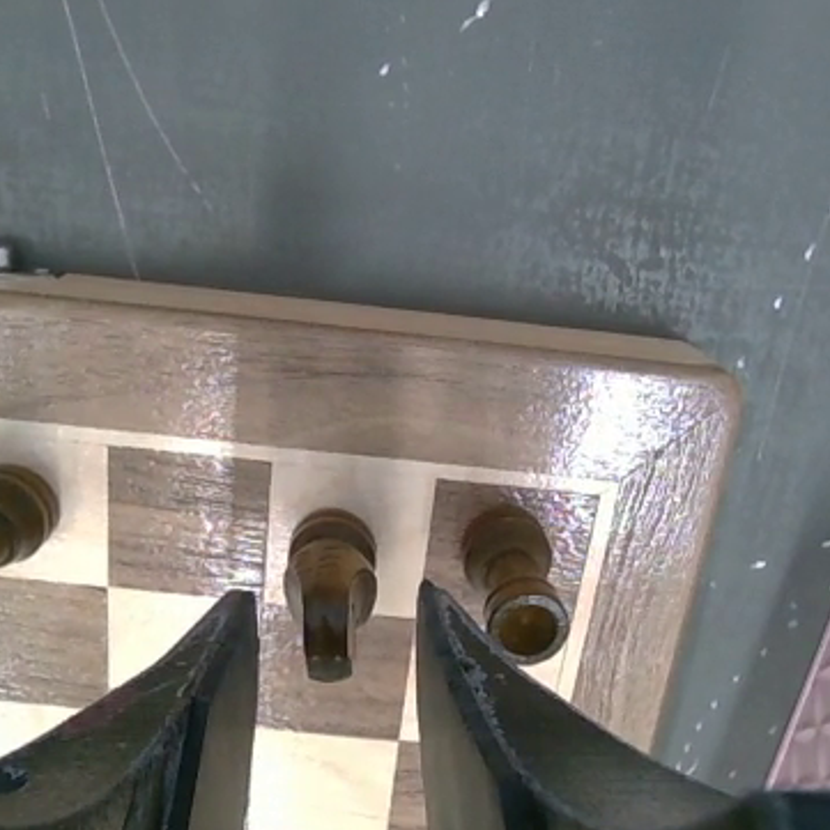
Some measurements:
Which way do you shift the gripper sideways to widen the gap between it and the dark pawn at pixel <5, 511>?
right
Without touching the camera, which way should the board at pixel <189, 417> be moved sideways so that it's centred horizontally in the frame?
right
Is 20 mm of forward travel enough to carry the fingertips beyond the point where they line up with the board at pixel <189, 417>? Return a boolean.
false
